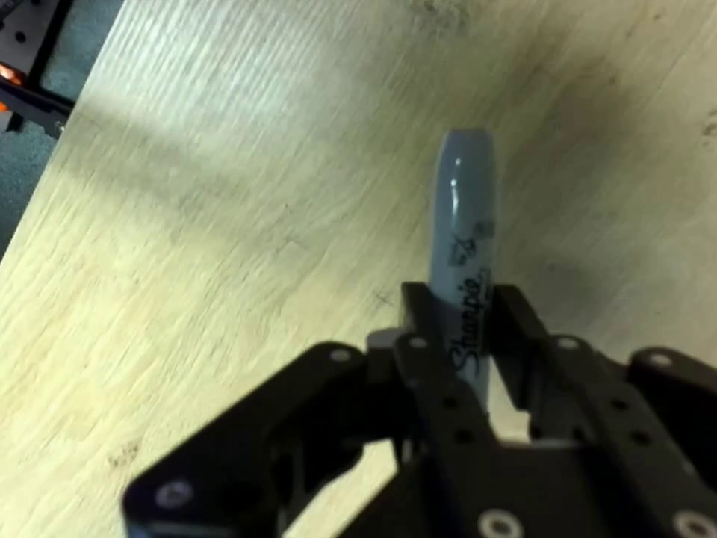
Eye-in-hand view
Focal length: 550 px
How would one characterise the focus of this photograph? The image is somewhat soft, with the gripper in the foreground noticeably blurred.
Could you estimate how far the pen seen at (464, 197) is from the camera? From where the picture was taken, the pen seen at (464, 197) is about 6.1 in away.
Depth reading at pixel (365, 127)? The distance between the lens and pixel (365, 127) is 11.6 in.
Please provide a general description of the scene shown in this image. A black gripper extends from the bottom of the view, with its jaws positioned around a grey Sharpie marker above a pale, wood-grained surface. The surface bears a few scuffs and dark marks. In the upper left corner, beyond its edge, a darker area contains some black hardware and a small patch of orange.
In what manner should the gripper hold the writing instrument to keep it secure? Grip its barrel firmly from both sides.
